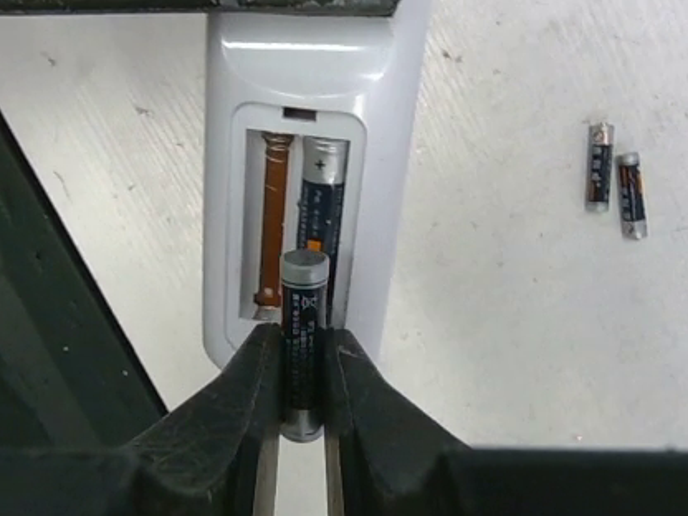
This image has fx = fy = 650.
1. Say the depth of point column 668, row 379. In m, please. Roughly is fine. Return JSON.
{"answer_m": 0.35}
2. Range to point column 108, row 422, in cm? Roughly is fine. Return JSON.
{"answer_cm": 36}
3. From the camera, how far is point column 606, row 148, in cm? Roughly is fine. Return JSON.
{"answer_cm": 32}
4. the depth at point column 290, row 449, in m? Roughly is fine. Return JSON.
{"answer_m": 0.36}
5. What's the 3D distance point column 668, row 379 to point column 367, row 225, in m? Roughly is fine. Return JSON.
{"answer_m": 0.28}
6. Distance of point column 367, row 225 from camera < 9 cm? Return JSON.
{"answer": false}
